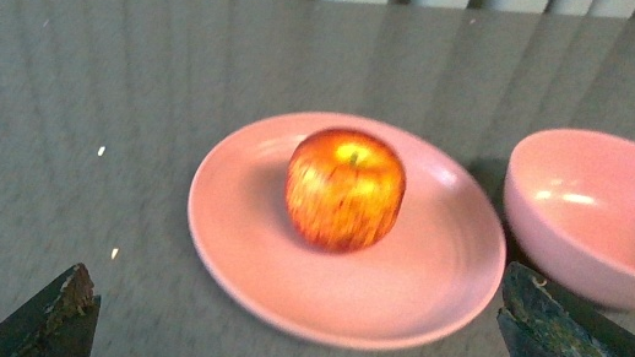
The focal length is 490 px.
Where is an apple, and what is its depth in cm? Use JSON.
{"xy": [345, 189], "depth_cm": 26.3}
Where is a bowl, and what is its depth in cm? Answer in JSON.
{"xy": [576, 209], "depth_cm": 34.4}
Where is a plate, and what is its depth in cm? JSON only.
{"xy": [245, 234], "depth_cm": 31.3}
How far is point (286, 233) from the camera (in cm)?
31.7
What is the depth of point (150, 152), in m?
0.38
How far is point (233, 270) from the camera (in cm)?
28.2
